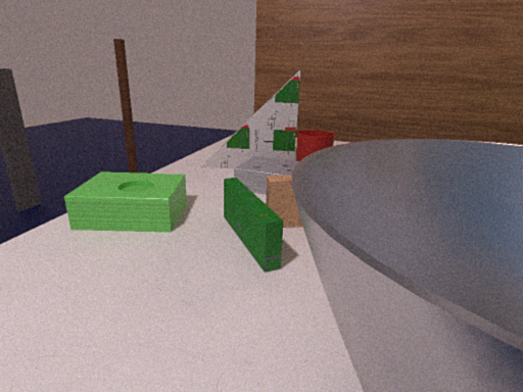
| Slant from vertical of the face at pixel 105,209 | 0° |
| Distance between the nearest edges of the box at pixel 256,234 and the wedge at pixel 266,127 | 142 mm |
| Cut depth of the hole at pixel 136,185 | 4 mm |
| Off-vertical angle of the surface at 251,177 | 1° |
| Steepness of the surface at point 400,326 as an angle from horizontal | 72° |
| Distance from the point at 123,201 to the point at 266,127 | 207 mm |
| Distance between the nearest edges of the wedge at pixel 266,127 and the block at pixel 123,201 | 118 mm |
